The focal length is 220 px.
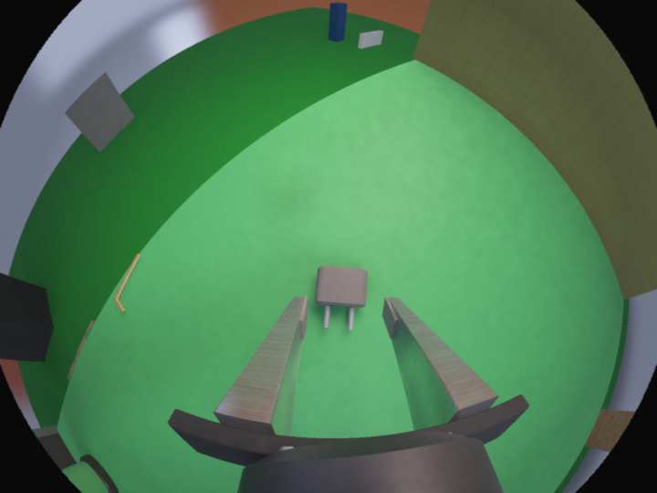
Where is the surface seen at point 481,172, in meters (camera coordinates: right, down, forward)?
(0.206, -0.100, 0.230)

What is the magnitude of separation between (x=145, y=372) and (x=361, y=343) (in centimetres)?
22.3

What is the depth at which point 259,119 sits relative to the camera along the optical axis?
128.7cm

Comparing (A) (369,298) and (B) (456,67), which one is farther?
(B) (456,67)

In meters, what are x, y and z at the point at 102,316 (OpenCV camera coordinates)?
(-0.275, 0.085, 0.151)

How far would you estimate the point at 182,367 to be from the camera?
147 mm

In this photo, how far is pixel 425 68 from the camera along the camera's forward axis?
0.323 meters

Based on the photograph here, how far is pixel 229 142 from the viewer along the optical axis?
3.973 ft

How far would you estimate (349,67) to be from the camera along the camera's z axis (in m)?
1.591

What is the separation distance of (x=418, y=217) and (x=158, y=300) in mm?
274

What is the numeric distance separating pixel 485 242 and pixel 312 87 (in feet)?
5.953

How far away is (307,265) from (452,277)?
138mm

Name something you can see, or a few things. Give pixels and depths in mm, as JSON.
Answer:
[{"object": "charger", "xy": [340, 290], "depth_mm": 161}, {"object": "hex key", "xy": [124, 283], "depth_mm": 163}]

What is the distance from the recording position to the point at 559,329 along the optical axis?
6.43 inches

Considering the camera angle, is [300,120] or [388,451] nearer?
[388,451]

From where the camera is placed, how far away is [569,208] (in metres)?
0.233

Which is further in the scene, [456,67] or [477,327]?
[456,67]

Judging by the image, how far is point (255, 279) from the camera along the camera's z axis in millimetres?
177
